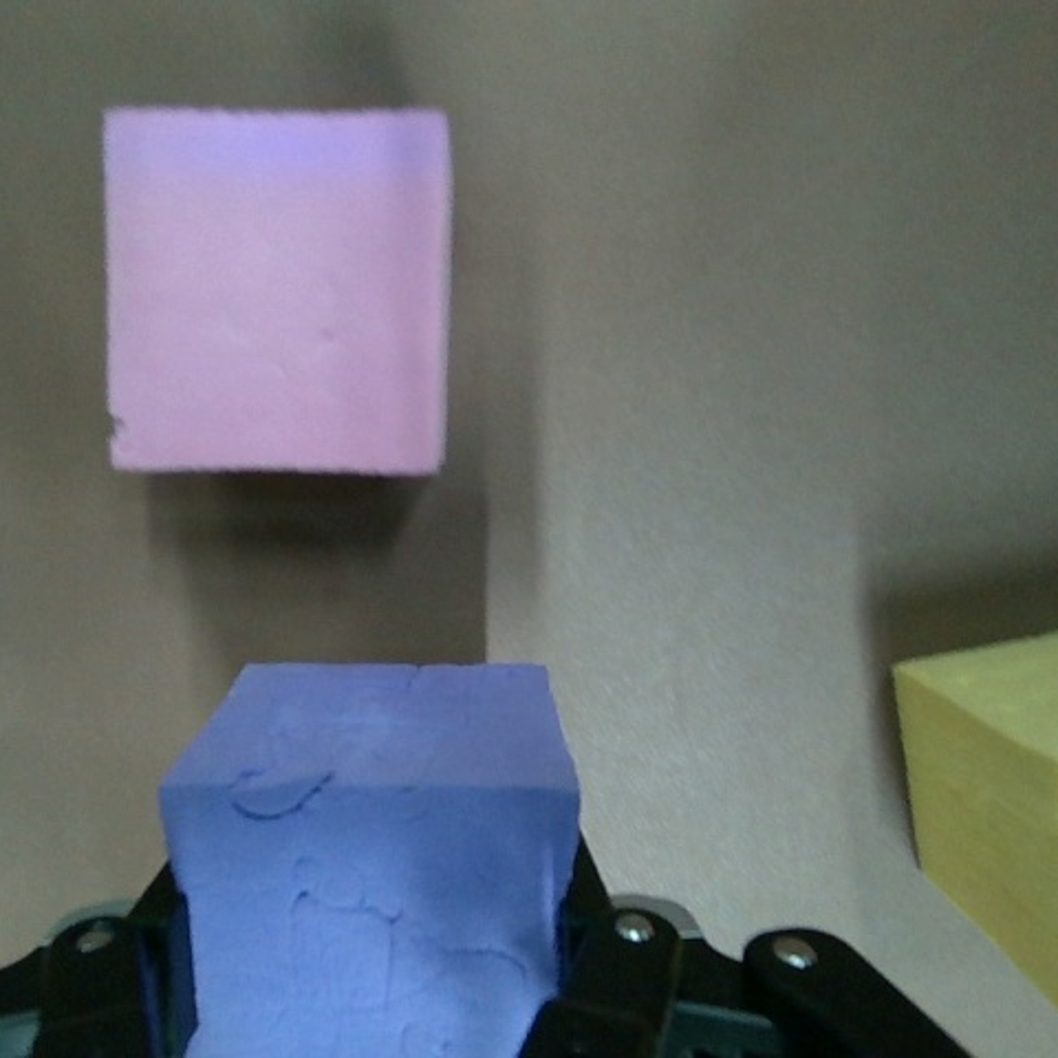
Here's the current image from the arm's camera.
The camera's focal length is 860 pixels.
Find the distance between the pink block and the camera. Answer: roughly 14.8 centimetres
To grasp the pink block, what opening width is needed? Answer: roughly 6.0 centimetres
